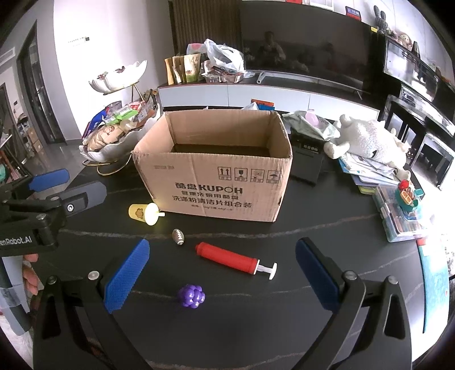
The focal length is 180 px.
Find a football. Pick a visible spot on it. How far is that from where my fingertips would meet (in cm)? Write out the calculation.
Where the fingertips would meet: at (224, 234), depth: about 12.9 cm
Football: at (178, 236), depth: about 28.5 cm
Forward = object depth - fingertip depth = 28.5 - 12.9 = 15.6 cm
Right of the fingertips: about -7.8 cm
Down from the fingertips: about 5.0 cm
Straight-line distance = sqrt(forward^2 + right^2 + down^2) = sqrt(15.6^2 + (-7.8)^2 + 5.0^2) = 18.1 cm
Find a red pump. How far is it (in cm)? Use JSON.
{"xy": [227, 257], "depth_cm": 25.2}
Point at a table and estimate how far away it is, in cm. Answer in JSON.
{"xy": [256, 327], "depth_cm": 18.7}
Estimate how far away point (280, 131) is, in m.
0.26
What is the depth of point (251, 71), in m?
1.32
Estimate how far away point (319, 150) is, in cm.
42.3
